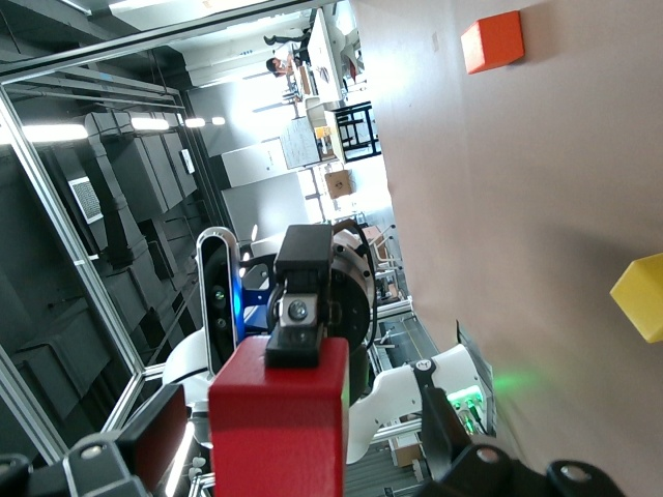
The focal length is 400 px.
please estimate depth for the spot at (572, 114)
approximately 0.396m
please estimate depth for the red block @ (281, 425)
approximately 0.164m
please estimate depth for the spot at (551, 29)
approximately 0.396m
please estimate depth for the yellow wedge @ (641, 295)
approximately 0.299m
